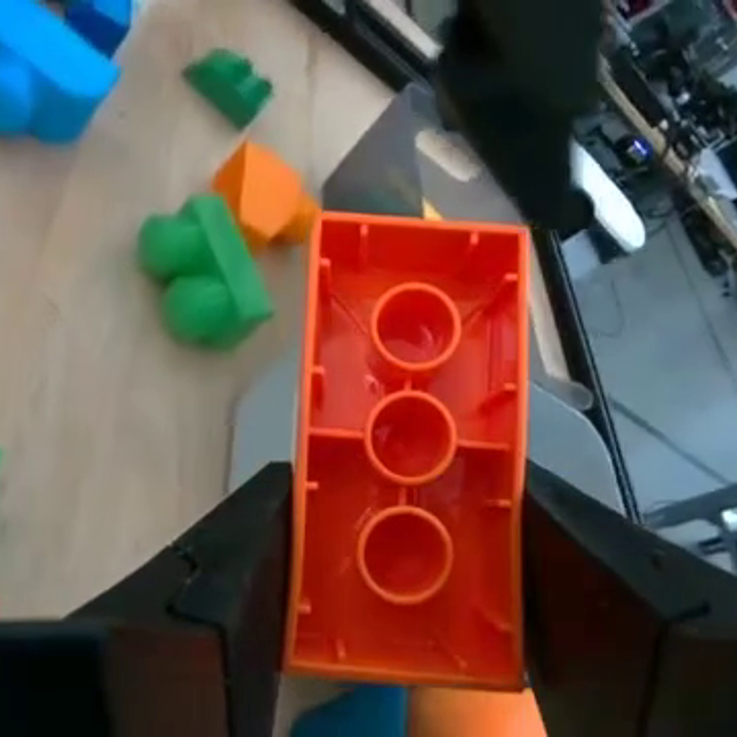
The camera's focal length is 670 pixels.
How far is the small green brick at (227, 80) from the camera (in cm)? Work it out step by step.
Real size ~ 4.2 cm
Edges: (203, 58), (258, 109)
Apparent size = sqrt((258 - 203)**2 + (109 - 58)**2) = 75 px
Depth = focal length * real size / apparent size = 670 * 4.2 / 75 = 37.5 cm
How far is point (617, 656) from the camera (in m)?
0.065
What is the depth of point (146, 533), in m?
0.242
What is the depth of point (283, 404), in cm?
25.9
